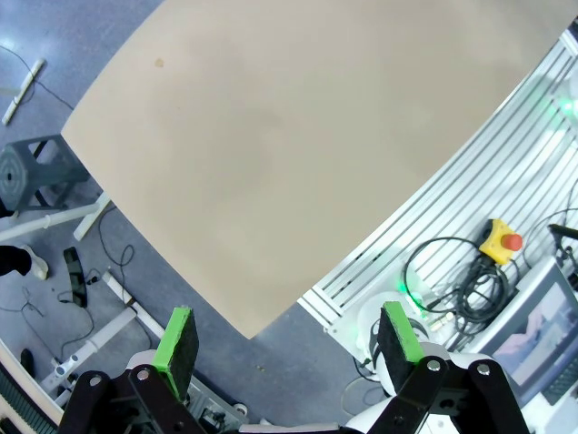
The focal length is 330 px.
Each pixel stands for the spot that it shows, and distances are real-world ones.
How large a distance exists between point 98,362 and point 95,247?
77.9cm

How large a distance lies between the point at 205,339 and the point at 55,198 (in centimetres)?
115.6

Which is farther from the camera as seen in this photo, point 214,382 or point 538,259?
point 214,382

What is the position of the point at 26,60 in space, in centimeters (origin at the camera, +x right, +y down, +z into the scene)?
(-166.6, -100.6, 143.6)

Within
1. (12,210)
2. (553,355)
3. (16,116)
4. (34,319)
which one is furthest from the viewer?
(34,319)

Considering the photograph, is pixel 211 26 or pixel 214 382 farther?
pixel 214 382

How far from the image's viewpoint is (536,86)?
23.96 inches

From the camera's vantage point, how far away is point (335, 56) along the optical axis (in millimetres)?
518

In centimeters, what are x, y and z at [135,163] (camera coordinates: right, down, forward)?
(-28.9, -10.2, 57.3)

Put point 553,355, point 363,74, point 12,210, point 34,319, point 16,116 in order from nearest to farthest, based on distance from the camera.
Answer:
point 363,74, point 553,355, point 12,210, point 16,116, point 34,319

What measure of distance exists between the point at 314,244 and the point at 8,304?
248.9cm

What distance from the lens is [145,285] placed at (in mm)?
1590

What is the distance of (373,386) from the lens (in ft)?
5.263

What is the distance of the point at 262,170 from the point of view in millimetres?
558

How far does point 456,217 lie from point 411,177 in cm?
22.8

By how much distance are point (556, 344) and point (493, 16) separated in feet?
2.718

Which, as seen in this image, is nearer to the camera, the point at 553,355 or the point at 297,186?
the point at 297,186

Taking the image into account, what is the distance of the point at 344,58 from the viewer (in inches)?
20.34

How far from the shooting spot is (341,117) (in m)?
0.534

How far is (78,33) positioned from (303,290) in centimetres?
187.8

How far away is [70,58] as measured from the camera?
1418mm

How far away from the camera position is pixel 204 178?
568 mm

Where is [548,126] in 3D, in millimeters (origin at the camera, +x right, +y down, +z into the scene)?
(650, -231, 621)
